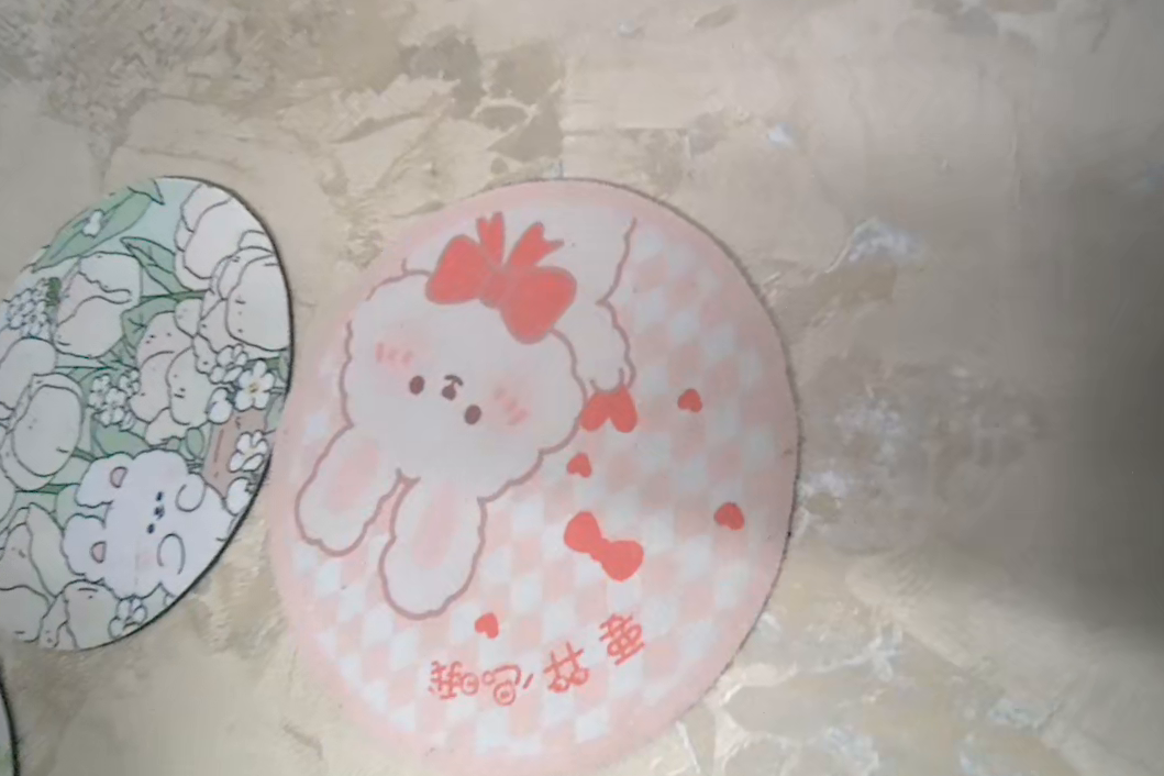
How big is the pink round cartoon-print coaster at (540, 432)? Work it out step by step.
Actual size ≈ 17.7 cm
Opposite edges: (376, 731), (698, 229)
Apparent size = √((698 - 376)² + (731 - 229)²) = 596 px
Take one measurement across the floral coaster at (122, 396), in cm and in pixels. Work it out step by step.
Actual size ≈ 18.3 cm
Opposite edges: (57, 648), (180, 178)
Apparent size = √((180 - 57)² + (648 - 178)²) = 486 px
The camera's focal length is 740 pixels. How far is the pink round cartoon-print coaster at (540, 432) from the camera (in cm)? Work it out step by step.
Distance = focal length · actual size / apparent size = 740 · 17.7 / 596 = 22.0 cm
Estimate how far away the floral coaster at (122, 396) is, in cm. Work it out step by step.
Distance = focal length · actual size / apparent size = 740 · 18.3 / 486 = 27.9 cm
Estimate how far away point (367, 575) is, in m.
0.242
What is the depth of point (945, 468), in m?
0.195
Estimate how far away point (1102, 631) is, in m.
0.176
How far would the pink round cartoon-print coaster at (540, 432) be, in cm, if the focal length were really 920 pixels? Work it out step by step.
Distance = focal length · actual size / apparent size = 920 · 17.7 / 596 = 27.3 cm
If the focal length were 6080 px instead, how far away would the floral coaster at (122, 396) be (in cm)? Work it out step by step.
Distance = focal length · actual size / apparent size = 6080 · 18.3 / 486 = 228.9 cm
